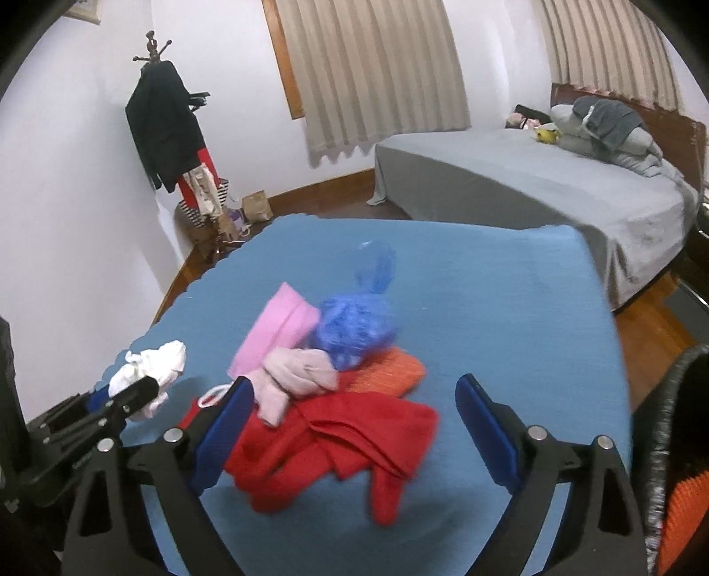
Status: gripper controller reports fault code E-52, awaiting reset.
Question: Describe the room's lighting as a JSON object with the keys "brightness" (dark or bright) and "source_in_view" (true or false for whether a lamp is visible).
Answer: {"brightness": "bright", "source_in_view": false}

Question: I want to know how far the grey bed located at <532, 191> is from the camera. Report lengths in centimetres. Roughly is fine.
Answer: 62cm

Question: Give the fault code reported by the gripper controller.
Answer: Fault code E-52

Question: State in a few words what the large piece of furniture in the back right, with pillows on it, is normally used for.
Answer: Sleeping or resting

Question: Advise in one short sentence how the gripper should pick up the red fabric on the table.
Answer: Move aside the items resting on it, then pinch a loose fold and lift slowly.

